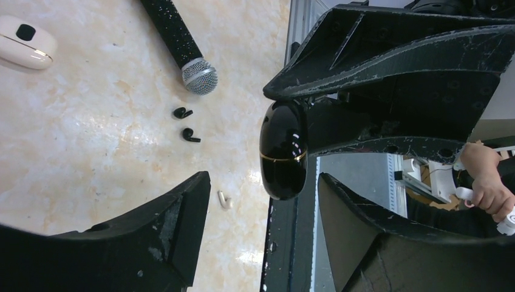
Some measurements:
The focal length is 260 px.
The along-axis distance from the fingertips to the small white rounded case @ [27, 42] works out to 16.6 cm.
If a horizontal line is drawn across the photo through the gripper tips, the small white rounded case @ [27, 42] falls above it.
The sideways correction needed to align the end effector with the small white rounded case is 23.6 cm left.
